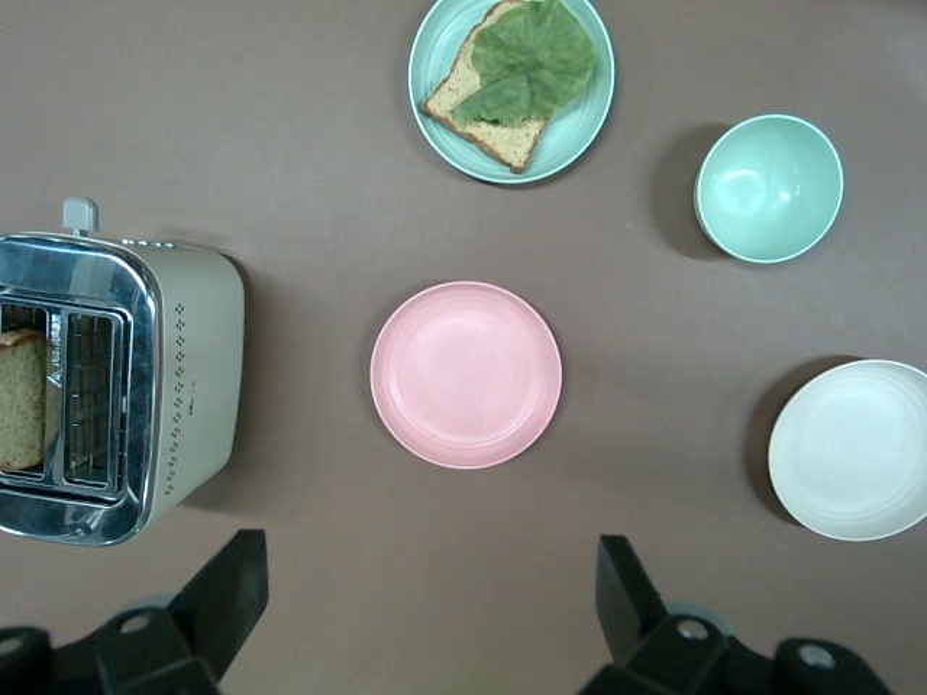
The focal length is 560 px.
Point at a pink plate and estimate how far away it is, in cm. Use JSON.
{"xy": [465, 365], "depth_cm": 60.5}
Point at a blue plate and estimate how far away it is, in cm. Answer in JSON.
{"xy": [574, 126], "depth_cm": 55.8}
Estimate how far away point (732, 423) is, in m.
0.605
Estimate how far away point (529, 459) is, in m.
0.619
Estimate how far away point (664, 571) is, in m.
0.629
